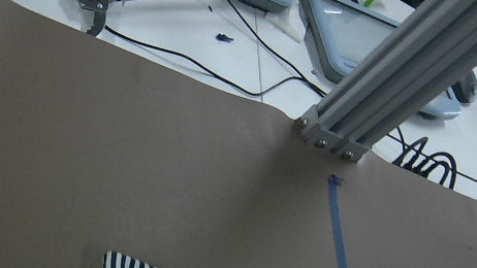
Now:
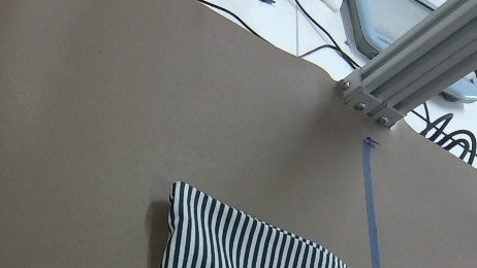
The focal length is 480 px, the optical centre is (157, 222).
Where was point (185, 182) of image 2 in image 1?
[117, 252]
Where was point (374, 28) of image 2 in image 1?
[340, 55]
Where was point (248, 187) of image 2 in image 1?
[196, 245]
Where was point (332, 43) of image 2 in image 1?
[298, 75]
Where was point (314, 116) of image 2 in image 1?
[269, 159]
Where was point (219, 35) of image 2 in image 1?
[160, 85]
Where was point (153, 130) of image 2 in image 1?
[84, 196]
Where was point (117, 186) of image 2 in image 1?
[40, 263]
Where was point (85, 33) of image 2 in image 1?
[6, 100]
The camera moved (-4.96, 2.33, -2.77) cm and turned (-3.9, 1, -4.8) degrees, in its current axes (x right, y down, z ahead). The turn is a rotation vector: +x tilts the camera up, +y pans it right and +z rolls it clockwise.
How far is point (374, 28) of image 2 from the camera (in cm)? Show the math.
In image 1: (340, 55)
Lens distortion: small
Corrected for the turn = (340, 55) rotated by (3.9, -1, 4.8) degrees = (350, 35)
Shift in x = 350 - 374 = -24 px
Pixels from centre = 350 - 157 = 193 px
Depth = (focal length * move right - pixels from centre * move ahead) / shift = (480 * (-4.96) - 193 * (-2.77)) / (-24) = (-2380.8 - (-534.61)) / (-24) = -1846.19 / (-24) = 76.9 cm
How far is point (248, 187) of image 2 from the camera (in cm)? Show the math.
In image 1: (196, 245)
Lens distortion: small
Corrected for the turn = (196, 245) rotated by (3.9, -1, 4.8) degrees = (187, 215)
Shift in x = 187 - 248 = -61 px
Pixels from centre = 187 - 157 = 30 px
Depth = (focal length * move right - pixels from centre * move ahead) / shift = (480 * (-4.96) - 30 * (-2.77)) / (-61) = (-2380.8 - (-83.1)) / (-61) = -2297.7 / (-61) = 37.7 cm
